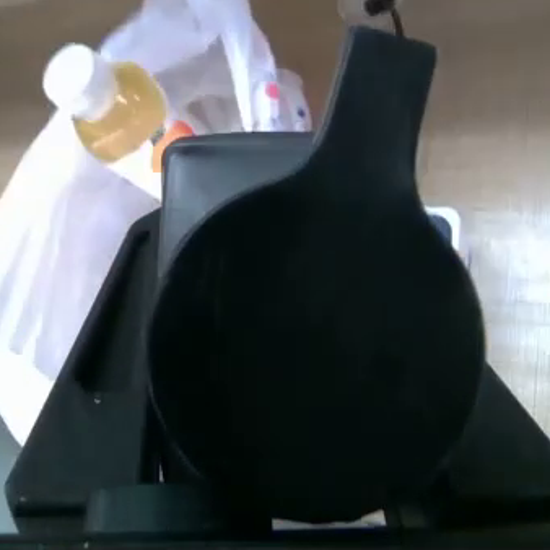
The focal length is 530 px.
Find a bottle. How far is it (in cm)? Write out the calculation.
Position in the image: (104, 93)
Endpoints: (86, 147), (119, 62)
Size in pixels = √((119 - 86)² + (147 - 62)²) = 91 px
Actual size ≈ 5.6 cm
Distance = focal length × actual size / size in pixels = 530 × 5.6 / 91 = 32.6 cm
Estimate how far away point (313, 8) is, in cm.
46.6
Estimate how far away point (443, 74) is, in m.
0.393
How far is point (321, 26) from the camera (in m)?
0.456
